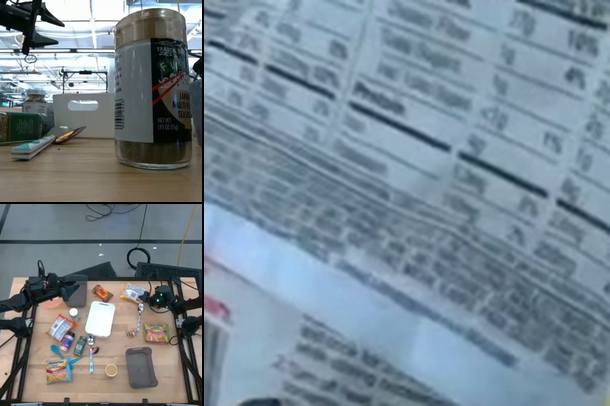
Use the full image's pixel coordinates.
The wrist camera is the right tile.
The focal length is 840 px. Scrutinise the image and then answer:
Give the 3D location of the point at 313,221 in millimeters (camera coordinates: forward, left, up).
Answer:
(116, 13, -3)

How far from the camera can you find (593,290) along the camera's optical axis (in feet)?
0.31

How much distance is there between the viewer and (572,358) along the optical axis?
0.10m

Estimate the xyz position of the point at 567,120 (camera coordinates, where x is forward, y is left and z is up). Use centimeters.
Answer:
(9.9, -1.9, 0.9)

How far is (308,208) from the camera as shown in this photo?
0.12 meters

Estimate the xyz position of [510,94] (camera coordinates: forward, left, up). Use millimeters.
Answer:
(103, -12, 13)

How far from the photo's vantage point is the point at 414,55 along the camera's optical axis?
11.1 centimetres

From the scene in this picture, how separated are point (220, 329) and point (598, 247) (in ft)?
0.19

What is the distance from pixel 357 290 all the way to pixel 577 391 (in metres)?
0.03

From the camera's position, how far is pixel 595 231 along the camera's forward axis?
0.10m

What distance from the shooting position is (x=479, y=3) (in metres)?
0.11

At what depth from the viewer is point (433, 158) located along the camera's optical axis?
10.7 centimetres

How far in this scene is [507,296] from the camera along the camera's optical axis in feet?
0.33

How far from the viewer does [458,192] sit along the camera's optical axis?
0.10 meters
